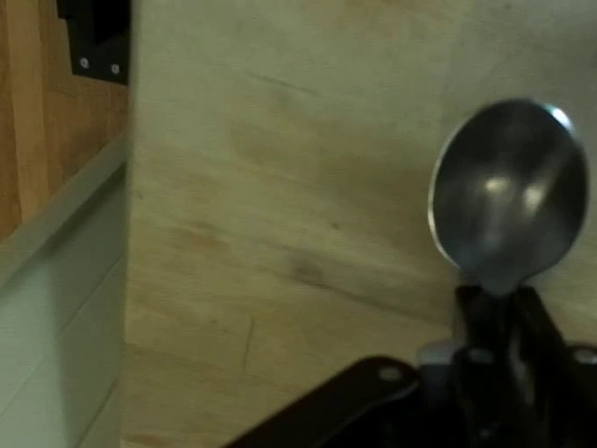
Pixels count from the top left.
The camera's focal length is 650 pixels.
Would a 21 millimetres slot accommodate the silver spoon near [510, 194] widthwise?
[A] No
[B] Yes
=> A
